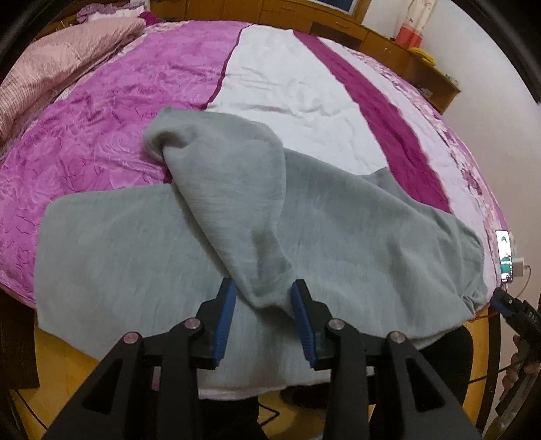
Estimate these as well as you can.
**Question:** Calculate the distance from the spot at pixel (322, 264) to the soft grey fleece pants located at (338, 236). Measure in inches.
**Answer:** ~1.3 in

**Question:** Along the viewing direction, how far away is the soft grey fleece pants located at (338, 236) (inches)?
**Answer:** ~6.9 in

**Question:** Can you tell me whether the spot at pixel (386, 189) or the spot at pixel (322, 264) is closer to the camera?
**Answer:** The spot at pixel (322, 264)

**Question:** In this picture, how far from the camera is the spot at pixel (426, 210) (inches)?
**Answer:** ~8.6 in

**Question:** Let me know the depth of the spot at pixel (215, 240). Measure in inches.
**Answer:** ~5.8 in

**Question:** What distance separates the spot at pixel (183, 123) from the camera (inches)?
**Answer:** ~7.1 in

